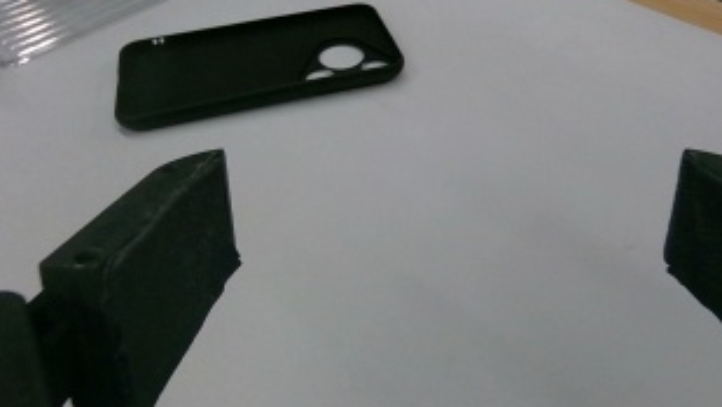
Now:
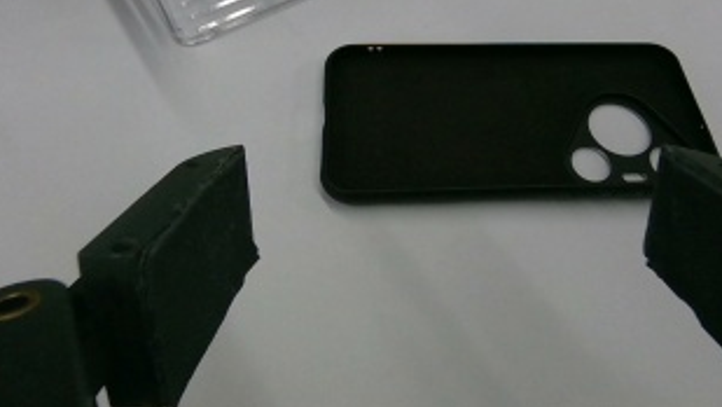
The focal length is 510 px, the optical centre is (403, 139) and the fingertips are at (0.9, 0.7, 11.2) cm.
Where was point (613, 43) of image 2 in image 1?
[332, 8]
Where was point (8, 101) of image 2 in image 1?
out of view
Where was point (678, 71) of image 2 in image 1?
[377, 18]
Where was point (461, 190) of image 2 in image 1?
[219, 102]
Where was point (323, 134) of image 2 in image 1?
[117, 93]
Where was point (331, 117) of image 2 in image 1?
[123, 83]
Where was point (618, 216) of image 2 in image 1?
[339, 102]
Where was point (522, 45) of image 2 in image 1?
[267, 20]
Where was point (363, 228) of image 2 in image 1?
[149, 143]
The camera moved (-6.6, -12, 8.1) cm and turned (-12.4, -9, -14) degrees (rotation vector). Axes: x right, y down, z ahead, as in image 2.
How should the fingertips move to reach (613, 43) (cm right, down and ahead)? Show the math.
Match in image 1: (332, 8)
Lens distortion: small
Corrected for the turn = (332, 8) rotated by (12.4, 9, 14) degrees = (460, -122)
Parallax in y = -122 - 43 = -165 px
Pixels from centre = -122 - 139 = -261 px
Depth = (focal length * move down - pixels from centre * move ahead) / parallax = (510 * (-12) - (-261) * 8.1) / (-165) = (-6120 - (-2114.1)) / (-165) = -4005.9 / (-165) = 24.3 cm
Right of the camera = (x - centre x) * depth / focal length = (613 - 403) * 24.3 / 510 = 10.0 cm
Down from the camera = (y - centre y) * depth / focal length = (43 - 139) * 24.3 / 510 = -4.6 cm
From the fingertips = (right, down, depth) - fingertips = (10.0, -4.6, 24.3) - (0.9, 0.7, 11.2) = (9.1, -5.3, 13.1) cm
Would the fingertips close on that exact spot? no
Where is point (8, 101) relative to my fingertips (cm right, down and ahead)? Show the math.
Match in image 1: out of view, so can't triangulate
Depth ≈ 21.7 cm
Right of the camera ≈ -17.0 cm
Down from the camera ≈ -1.6 cm
From the fingertips = (right, down, depth) - fingertips = (-17.0, -1.6, 21.7) - (0.9, 0.7, 11.2) = (-17.9, -2.3, 10.5) cm
Would the fingertips close on that exact spot? no
